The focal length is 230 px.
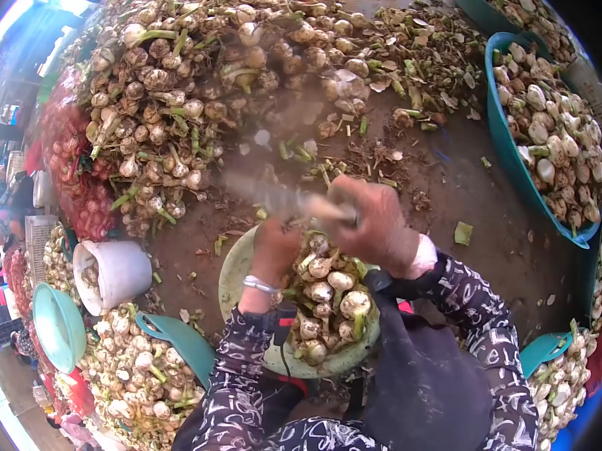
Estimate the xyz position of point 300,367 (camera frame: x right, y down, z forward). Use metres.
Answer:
(0.005, 0.323, 0.460)

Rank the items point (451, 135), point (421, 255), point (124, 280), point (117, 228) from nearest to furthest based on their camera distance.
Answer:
point (421, 255) < point (451, 135) < point (124, 280) < point (117, 228)

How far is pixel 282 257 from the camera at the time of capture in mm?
331

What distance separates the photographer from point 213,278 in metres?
0.621

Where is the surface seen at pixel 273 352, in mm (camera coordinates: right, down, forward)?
(-64, 308, 503)

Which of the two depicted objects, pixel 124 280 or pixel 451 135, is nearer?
pixel 451 135

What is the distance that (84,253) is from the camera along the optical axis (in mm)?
523

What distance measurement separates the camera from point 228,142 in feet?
1.918

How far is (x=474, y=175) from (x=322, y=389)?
0.715 metres

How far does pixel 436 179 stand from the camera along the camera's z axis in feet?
1.551

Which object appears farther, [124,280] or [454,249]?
[124,280]

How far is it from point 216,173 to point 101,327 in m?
0.601

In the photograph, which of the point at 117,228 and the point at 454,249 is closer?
the point at 454,249

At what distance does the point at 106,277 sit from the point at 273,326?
1.751 feet

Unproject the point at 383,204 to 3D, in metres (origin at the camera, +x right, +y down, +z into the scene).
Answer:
(0.080, -0.020, 0.214)

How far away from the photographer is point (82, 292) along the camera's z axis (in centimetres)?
51.4

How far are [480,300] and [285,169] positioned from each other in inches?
19.19

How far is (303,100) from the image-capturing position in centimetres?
51.6

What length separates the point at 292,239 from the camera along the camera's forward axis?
33.9 centimetres

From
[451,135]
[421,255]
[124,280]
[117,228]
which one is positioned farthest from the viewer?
[117,228]

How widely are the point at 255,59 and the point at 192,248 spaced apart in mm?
542

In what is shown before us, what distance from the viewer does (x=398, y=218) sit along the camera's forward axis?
0.235 m

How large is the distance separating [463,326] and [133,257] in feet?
2.853
